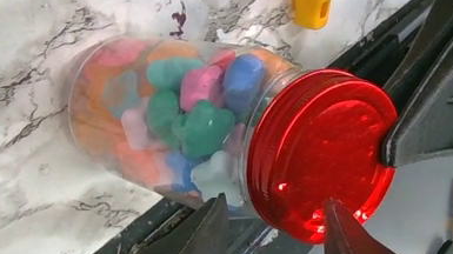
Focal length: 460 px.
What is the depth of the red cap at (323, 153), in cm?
15.8
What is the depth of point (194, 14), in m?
0.274
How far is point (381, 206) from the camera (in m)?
0.548
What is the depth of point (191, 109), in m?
0.175
